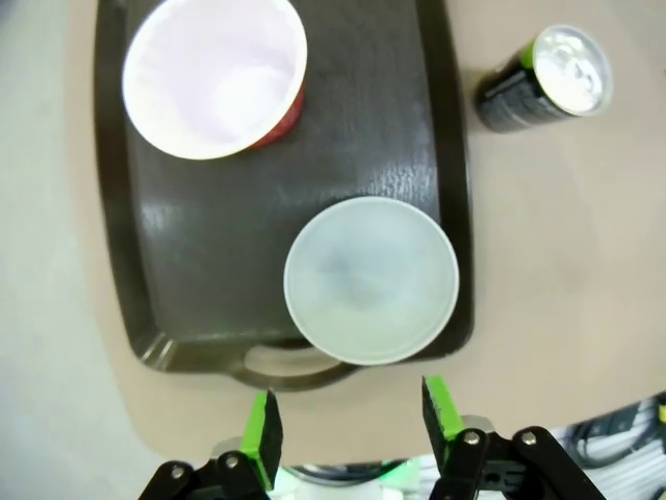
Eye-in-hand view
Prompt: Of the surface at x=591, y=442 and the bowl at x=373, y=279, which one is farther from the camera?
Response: the surface at x=591, y=442

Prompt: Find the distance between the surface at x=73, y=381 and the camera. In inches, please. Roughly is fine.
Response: approximately 14 in

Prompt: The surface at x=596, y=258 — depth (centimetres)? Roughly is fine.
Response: approximately 28 cm

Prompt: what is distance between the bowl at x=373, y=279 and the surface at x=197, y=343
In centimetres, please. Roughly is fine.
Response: approximately 16 cm

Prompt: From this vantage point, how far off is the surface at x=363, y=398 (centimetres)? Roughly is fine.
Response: approximately 32 cm

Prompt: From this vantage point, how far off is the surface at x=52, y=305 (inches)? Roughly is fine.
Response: approximately 13 in

